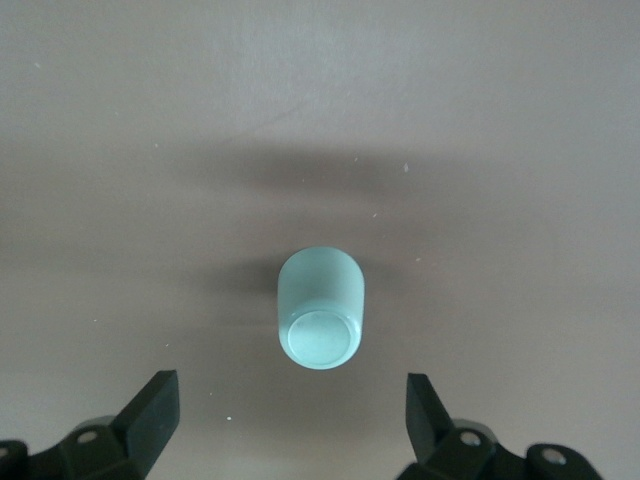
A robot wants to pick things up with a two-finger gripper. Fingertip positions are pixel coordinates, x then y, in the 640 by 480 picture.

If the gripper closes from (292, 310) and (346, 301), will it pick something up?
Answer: No

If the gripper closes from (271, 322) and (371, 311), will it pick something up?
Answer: Yes

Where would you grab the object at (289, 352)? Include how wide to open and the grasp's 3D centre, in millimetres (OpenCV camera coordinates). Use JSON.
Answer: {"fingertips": [[266, 313], [373, 312]], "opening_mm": 79, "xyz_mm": [-2, 53, 285]}

